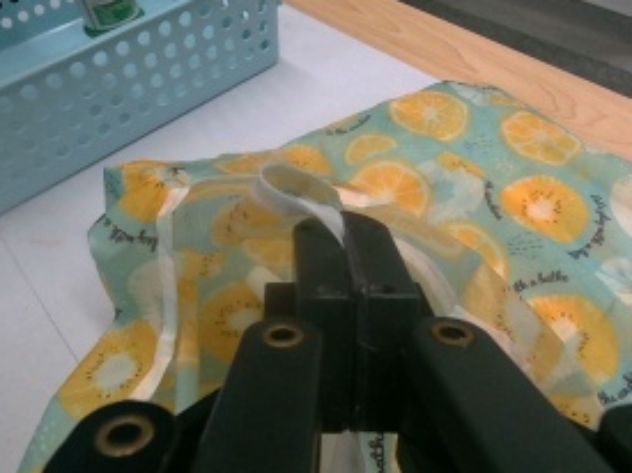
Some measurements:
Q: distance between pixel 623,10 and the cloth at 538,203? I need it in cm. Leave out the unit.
149.1
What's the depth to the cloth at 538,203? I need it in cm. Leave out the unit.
28.7
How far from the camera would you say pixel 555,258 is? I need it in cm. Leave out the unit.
26.4
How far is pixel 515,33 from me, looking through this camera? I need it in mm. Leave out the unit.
1533
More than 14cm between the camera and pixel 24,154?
Yes.
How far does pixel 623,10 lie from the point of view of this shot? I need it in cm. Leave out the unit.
142.5
